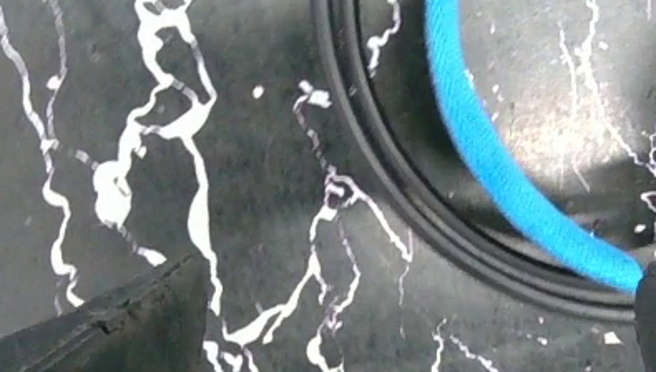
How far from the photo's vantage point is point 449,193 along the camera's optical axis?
23.7cm

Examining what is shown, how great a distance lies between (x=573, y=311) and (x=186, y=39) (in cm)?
14.8

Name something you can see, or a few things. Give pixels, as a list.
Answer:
- bright blue woven band (449, 67)

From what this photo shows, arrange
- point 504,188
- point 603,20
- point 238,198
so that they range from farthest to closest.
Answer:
point 238,198
point 603,20
point 504,188

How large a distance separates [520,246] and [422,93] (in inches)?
2.48

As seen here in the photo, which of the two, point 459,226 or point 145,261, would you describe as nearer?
point 459,226

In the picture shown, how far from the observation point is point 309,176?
23.8 cm

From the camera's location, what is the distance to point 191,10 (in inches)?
8.83

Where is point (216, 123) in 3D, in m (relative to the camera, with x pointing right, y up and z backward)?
(-0.034, 0.020, -0.234)

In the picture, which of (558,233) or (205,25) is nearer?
(558,233)

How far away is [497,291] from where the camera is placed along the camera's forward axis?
0.247m

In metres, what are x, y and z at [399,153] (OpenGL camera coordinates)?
(0.023, 0.010, -0.222)

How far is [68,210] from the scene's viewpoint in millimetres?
244

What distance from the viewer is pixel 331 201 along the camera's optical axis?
24.0cm

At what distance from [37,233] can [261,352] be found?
0.273ft

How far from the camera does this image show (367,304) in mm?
250

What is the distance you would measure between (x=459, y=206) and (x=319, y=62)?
0.066m

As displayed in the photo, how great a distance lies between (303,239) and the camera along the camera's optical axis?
24.4 cm
